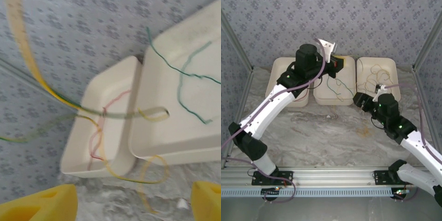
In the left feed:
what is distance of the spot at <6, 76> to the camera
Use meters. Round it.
0.82 m.

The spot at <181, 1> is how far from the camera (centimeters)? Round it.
48 cm.

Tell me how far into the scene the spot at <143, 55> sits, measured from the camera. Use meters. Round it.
0.65 m.

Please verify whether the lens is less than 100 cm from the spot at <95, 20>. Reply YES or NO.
YES.

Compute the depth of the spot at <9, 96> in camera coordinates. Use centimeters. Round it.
80 cm.

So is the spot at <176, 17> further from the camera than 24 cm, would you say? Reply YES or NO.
YES.

